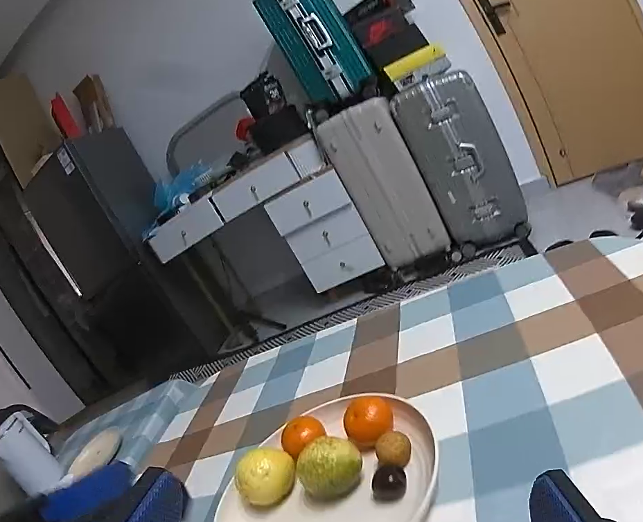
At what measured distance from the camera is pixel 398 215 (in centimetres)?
173.7

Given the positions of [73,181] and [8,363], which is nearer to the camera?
[73,181]

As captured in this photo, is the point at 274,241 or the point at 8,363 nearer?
the point at 274,241

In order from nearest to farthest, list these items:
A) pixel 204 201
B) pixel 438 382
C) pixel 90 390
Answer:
pixel 438 382
pixel 204 201
pixel 90 390

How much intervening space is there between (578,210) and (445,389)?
1.694m

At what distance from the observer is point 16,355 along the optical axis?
2.639 m

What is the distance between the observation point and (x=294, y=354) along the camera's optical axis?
584 mm

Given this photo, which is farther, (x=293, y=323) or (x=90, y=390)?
(x=90, y=390)

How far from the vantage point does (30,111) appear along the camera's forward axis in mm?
2216

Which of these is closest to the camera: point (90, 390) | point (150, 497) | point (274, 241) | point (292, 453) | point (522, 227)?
point (150, 497)

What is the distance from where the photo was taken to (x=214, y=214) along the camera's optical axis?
1.876 meters

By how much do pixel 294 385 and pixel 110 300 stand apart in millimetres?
2003

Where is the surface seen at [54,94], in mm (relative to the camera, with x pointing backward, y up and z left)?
(-2297, 1225, 1773)

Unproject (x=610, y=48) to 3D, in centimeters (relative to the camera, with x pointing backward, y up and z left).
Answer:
(-165.5, 123.6, -143.4)

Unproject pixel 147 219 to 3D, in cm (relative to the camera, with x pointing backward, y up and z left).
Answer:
(-218.0, 26.3, 94.1)

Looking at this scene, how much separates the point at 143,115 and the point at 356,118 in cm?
137.5

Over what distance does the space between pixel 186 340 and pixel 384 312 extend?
181.2 centimetres

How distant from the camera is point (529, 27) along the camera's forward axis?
1.736m

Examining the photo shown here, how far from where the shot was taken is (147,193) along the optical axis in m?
2.272

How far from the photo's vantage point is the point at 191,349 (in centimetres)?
216.8

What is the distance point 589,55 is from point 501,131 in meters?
0.687

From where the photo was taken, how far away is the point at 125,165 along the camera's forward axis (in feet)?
7.189

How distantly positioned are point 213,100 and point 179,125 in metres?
0.244
